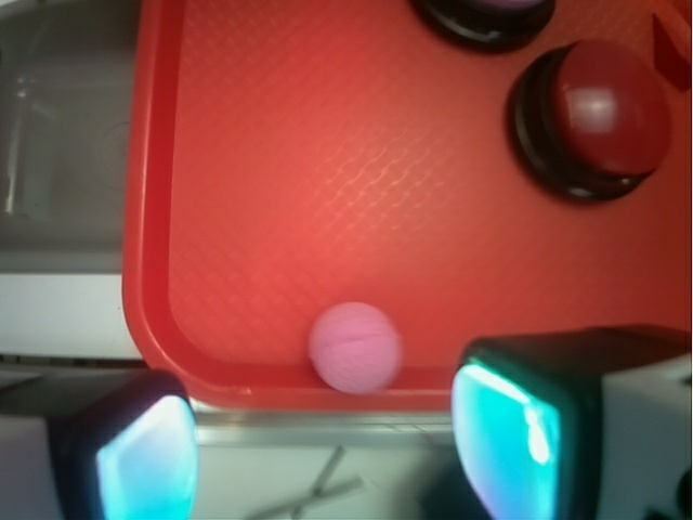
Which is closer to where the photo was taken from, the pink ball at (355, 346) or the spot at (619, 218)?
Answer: That would be the pink ball at (355, 346).
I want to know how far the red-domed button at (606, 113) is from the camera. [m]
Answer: It's roughly 0.168m from the lens.
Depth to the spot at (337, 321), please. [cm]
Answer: I'd estimate 16.2cm.
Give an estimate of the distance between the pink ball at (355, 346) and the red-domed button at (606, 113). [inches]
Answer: My estimate is 6.7in.
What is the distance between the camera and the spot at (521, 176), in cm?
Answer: 19.6cm.
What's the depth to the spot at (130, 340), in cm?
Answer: The camera is 19.6cm from the spot at (130, 340).
